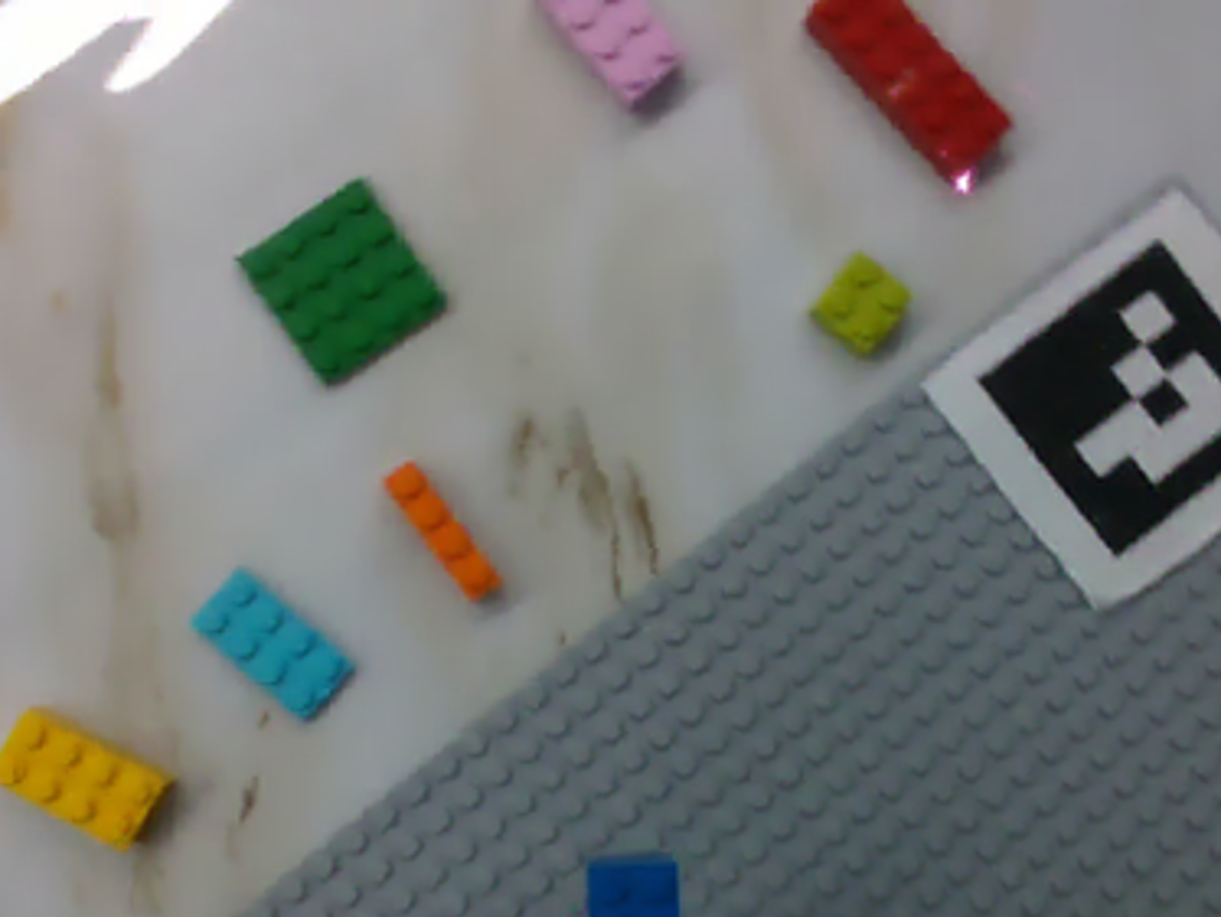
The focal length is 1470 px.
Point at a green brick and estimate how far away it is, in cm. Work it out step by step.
Pixel: (334, 272)
Endpoints: (298, 217), (388, 349)
Span in pixels = √((388 - 298)² + (349 - 217)²) = 160 px
Actual span ≈ 3.3 cm
Distance = focal length × actual span / span in pixels = 1470 × 3.3 / 160 = 30.3 cm
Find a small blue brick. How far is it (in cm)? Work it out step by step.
Pixel: (282, 654)
Endpoints: (214, 594), (332, 697)
Span in pixels = √((332 - 214)² + (697 - 594)²) = 157 px
Actual span ≈ 3.3 cm
Distance = focal length × actual span / span in pixels = 1470 × 3.3 / 157 = 30.9 cm
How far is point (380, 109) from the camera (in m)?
0.313
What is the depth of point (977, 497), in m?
0.321
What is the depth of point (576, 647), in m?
0.315
